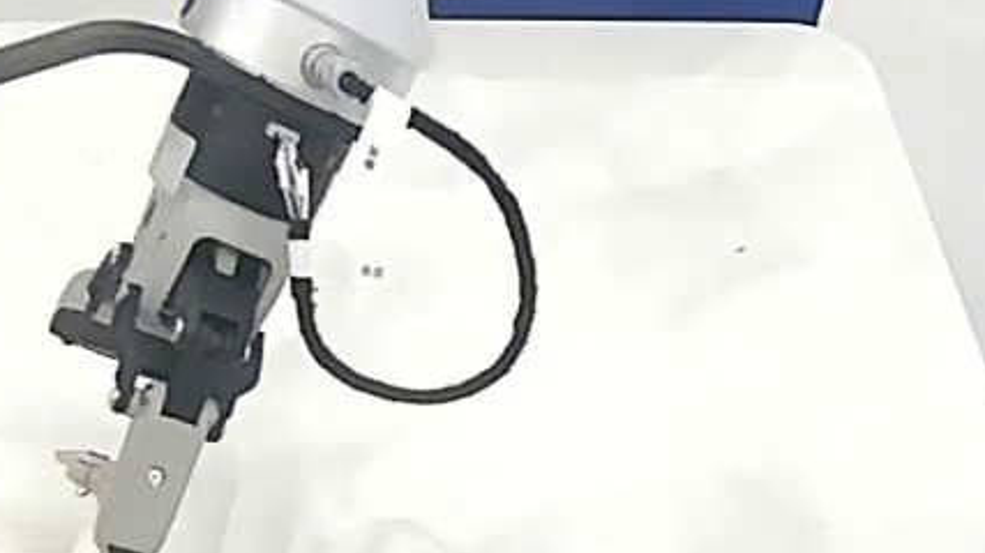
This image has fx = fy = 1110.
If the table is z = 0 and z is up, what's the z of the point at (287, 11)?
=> around 24.4 cm
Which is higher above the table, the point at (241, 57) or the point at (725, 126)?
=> the point at (241, 57)
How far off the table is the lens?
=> around 43.1 cm
